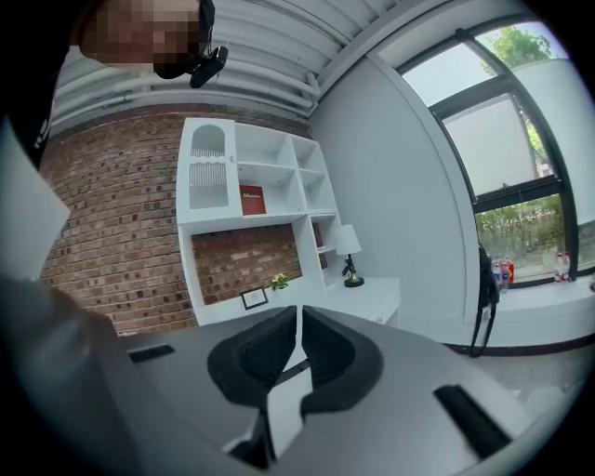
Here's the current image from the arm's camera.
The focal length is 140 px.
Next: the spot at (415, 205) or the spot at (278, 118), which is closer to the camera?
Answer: the spot at (415, 205)
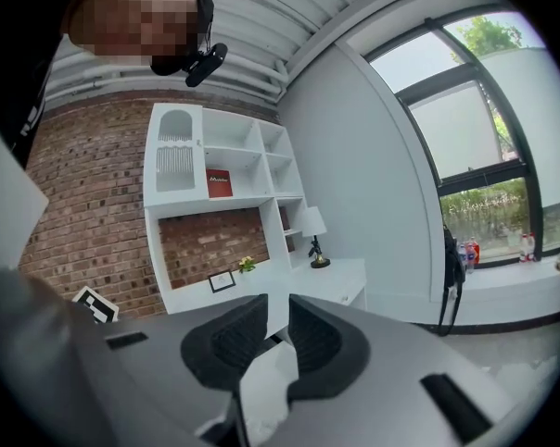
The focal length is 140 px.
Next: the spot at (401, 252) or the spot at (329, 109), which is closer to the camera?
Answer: the spot at (401, 252)
